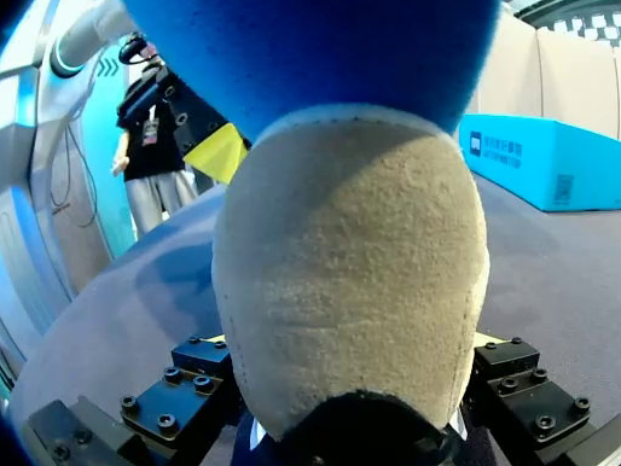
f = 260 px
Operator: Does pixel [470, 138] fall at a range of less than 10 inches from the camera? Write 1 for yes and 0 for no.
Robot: 0
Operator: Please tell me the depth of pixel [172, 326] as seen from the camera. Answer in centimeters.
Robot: 17.2 centimeters
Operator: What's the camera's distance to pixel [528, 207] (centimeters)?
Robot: 27.9 centimeters
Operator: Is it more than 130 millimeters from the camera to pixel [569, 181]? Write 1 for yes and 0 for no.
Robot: 1
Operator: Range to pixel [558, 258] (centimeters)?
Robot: 16.0 centimeters
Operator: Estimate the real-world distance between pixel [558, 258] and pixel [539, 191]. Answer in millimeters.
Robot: 165 millimeters
